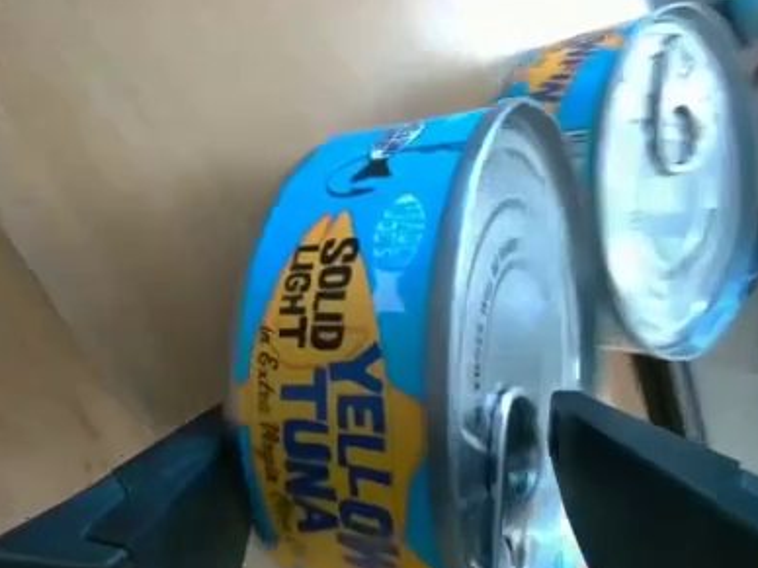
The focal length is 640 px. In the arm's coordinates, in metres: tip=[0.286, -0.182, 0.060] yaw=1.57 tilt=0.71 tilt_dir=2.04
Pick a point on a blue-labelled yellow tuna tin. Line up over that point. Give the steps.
Blue-labelled yellow tuna tin: at (413, 356)
Spot straight below the gripper: (415, 417)
Error right in the image ≈ -0.025 m
Error up in the image ≈ 0.015 m
Image right, in the arm's axes = (cos(yaw), sin(yaw)) = (cos(1.57), sin(1.57)) = (0.001, 1.000)
Image up, in the arm's axes = (-sin(yaw), cos(yaw)) = (-1.000, 0.001)
Move = error right * image right + error up * image up = -0.025 * (0.001, 1.000) + 0.015 * (-1.000, 0.001) = (-0.015, -0.025) m
Target = tip + move = (0.286, -0.182) + (-0.015, -0.025) = (0.271, -0.207) m
Distance to move = sqrt((-0.015)^2 + (-0.025)^2) = 0.029 m
Lined up to begin with (within 0.02 m)? 0.029 >= 0.02, so no
